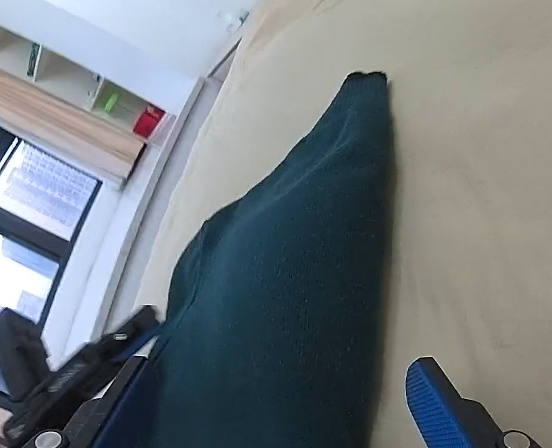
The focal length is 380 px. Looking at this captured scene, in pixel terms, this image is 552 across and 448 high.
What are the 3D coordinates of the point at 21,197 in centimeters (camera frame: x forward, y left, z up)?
(214.8, 168.0, 21.8)

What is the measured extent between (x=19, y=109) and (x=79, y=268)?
41.27 inches

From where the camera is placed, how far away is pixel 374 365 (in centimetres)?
13.9

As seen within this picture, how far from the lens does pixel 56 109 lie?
1956 mm

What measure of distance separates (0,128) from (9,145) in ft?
0.471

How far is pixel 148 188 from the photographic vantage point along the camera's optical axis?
5.211 ft

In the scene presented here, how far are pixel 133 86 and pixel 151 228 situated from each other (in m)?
0.744

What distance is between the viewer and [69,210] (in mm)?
2290

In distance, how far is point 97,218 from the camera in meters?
2.134

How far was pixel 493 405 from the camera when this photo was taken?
0.093 m

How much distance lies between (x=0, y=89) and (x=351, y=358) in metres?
2.516

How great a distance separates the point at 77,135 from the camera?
202.2 cm

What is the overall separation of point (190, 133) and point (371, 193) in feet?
5.631

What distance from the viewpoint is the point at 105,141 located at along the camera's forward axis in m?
2.088

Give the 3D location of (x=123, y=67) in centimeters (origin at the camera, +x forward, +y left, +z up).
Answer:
(170.4, 75.4, 79.1)

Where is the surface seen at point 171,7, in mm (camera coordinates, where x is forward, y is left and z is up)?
(1581, 496, 1044)

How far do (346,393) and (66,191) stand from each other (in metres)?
2.589

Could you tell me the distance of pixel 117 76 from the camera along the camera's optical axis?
168.3 centimetres
